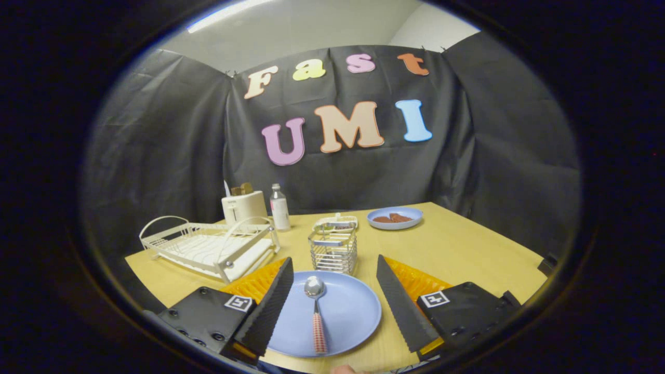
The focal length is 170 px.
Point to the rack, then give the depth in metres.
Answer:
[208,246], 0.407 metres

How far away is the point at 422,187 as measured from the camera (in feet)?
2.652

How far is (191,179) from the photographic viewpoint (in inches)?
29.14

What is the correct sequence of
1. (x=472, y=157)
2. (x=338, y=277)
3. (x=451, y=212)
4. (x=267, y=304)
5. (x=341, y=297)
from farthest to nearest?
(x=472, y=157) > (x=451, y=212) > (x=338, y=277) > (x=341, y=297) > (x=267, y=304)

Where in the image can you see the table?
[467, 249]

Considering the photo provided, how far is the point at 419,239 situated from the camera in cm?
39.1

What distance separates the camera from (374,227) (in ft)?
1.728

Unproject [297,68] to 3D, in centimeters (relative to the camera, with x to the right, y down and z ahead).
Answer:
(-27.9, -101.5, 85.6)

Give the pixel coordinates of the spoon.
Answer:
[316,311]

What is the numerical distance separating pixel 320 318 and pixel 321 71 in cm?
129.8

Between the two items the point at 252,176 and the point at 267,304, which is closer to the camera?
the point at 267,304

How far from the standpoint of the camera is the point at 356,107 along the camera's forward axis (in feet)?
2.794

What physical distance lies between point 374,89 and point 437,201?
2.700 feet

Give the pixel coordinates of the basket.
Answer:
(333,250)

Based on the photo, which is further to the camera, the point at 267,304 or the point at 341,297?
the point at 341,297

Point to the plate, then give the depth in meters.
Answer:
(353, 311), 0.178 meters

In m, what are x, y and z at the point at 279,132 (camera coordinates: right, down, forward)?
(-0.361, -0.442, 0.962)

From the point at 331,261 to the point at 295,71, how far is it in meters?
1.288

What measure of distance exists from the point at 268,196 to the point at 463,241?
103.8 centimetres

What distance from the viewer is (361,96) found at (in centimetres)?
83.4

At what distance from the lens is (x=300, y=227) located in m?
0.642

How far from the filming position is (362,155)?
2.937 feet
